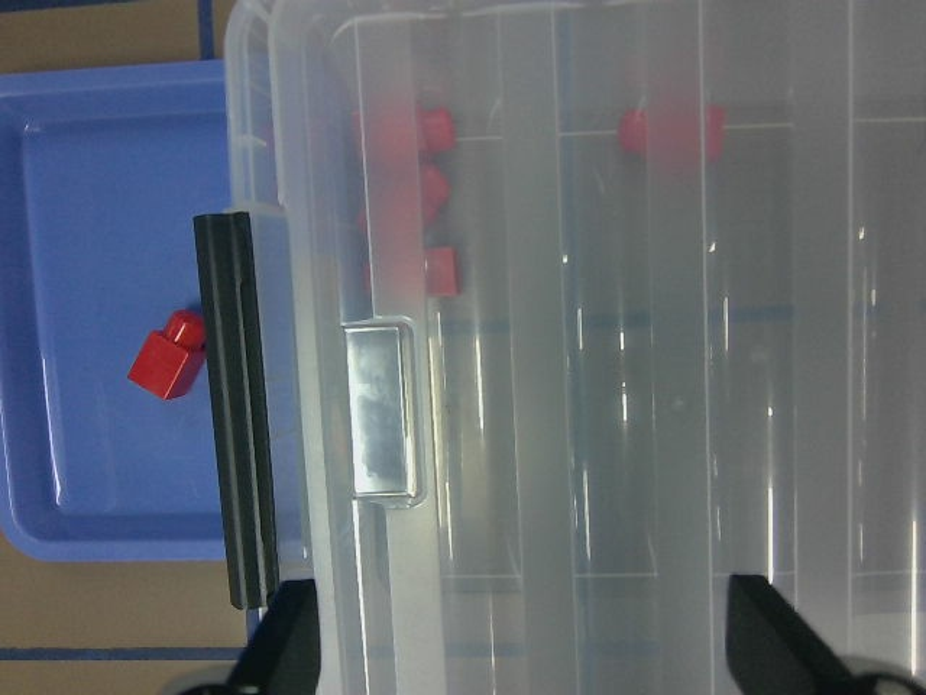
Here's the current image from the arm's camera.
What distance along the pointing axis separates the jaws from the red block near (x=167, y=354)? 29.1 centimetres
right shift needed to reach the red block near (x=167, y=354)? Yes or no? No
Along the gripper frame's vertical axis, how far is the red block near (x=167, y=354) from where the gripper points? Up by 2.2 centimetres
